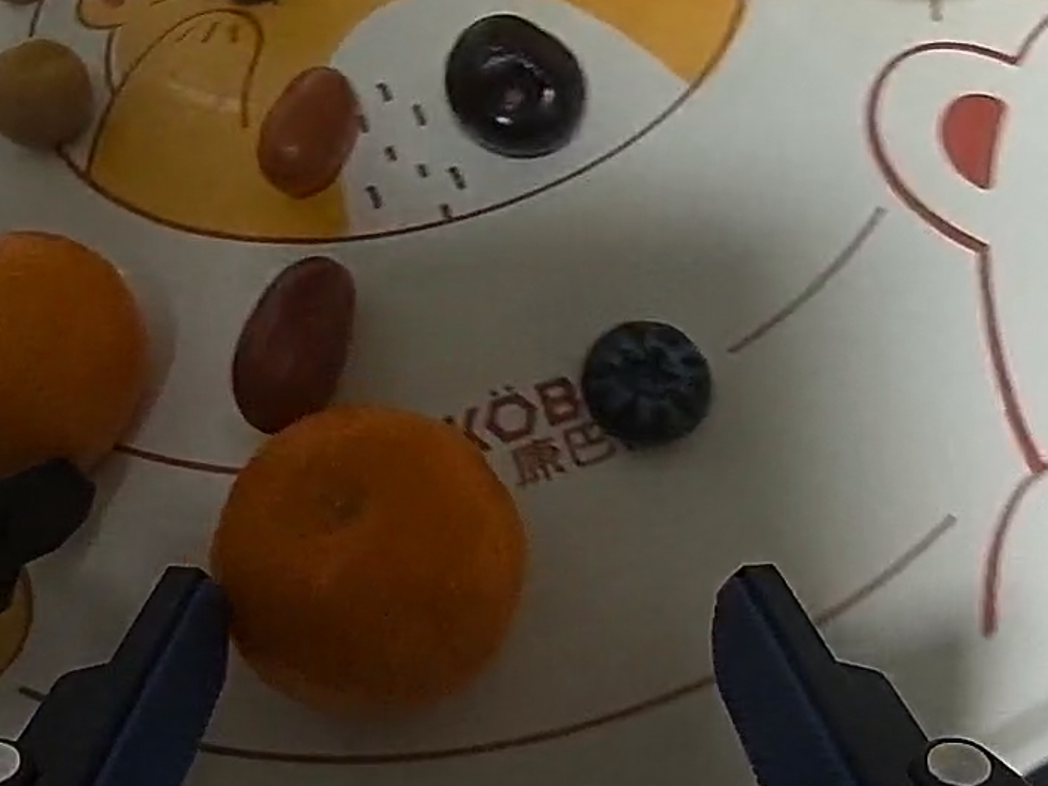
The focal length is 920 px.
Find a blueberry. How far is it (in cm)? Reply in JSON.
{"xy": [645, 371], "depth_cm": 14.8}
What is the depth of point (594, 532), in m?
0.150
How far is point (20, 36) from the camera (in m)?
0.230
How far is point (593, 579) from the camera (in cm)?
14.6
